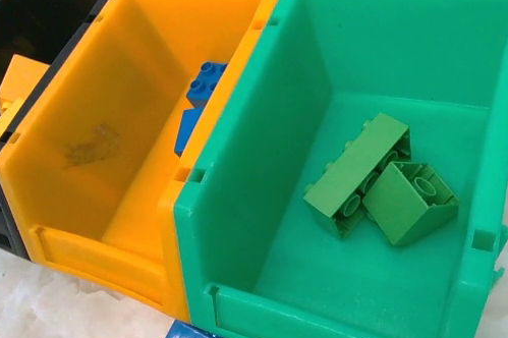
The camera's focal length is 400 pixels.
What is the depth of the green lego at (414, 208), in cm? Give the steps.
True size ≈ 3.9 cm
Opposite edges: (384, 170), (431, 230)
Size in pixels = √((431 − 384)² + (230 − 170)²) = 76 px
Depth = focal length × true size ÷ size in pixels = 400 × 3.9 ÷ 76 = 20.5 cm
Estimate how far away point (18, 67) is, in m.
0.277
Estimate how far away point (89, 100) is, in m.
0.238
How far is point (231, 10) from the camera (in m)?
0.229
